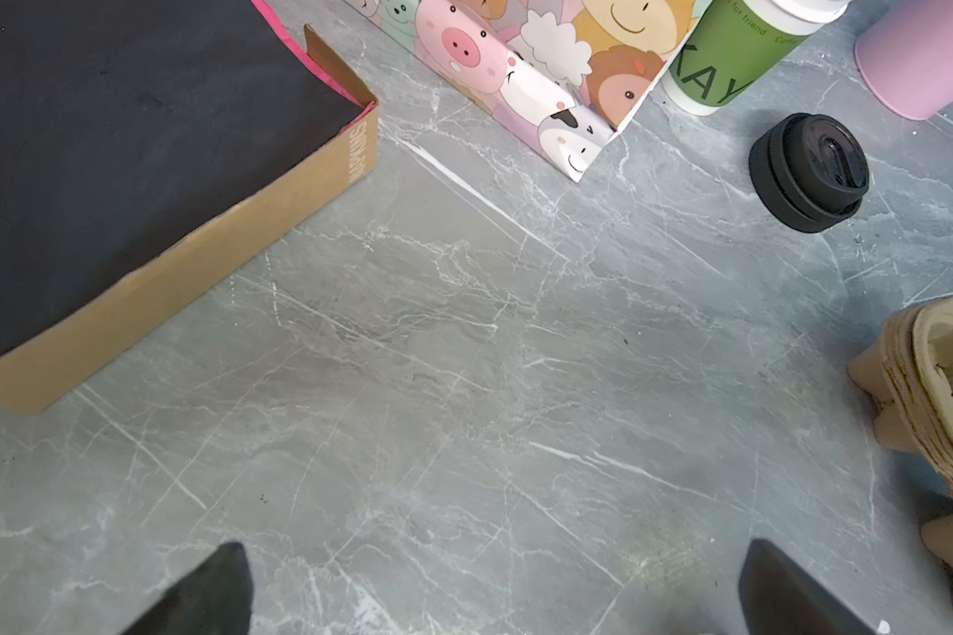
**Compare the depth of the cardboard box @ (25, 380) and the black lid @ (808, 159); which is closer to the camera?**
The cardboard box is closest.

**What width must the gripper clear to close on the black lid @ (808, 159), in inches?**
Around 3.5 inches across.

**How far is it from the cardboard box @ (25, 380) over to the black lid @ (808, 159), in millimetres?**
About 475 millimetres apart.

